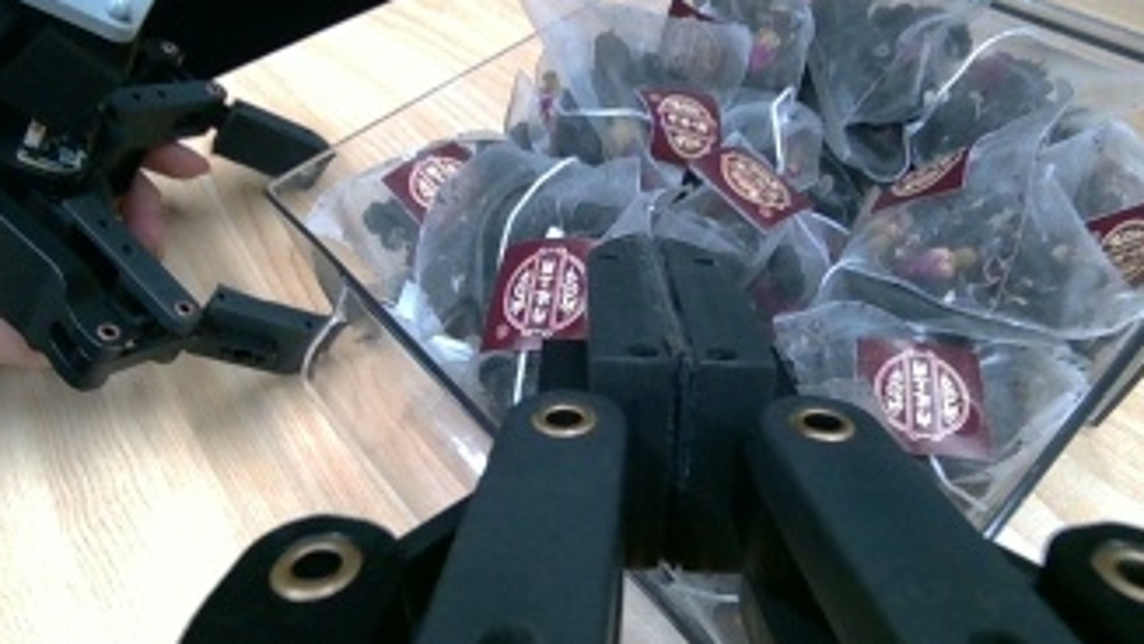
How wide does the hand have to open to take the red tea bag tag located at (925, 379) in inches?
0.7 inches
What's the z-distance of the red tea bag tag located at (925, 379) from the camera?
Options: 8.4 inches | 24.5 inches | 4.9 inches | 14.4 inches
4.9 inches
